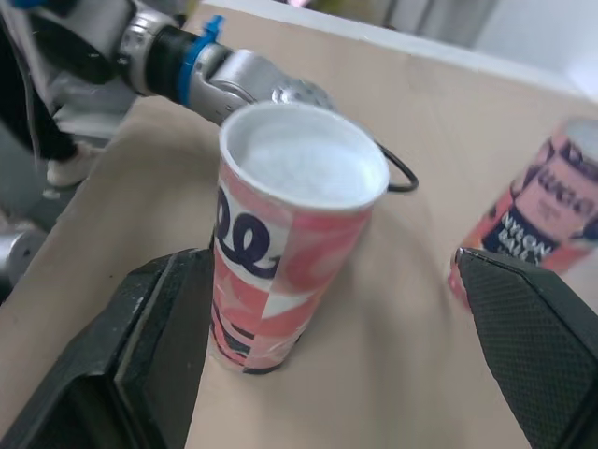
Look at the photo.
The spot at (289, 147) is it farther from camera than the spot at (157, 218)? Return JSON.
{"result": false}
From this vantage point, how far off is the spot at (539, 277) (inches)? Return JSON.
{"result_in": 3.0}
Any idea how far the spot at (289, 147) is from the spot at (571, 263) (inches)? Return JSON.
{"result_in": 8.3}
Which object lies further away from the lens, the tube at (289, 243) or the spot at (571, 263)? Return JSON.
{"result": "spot at (571, 263)"}
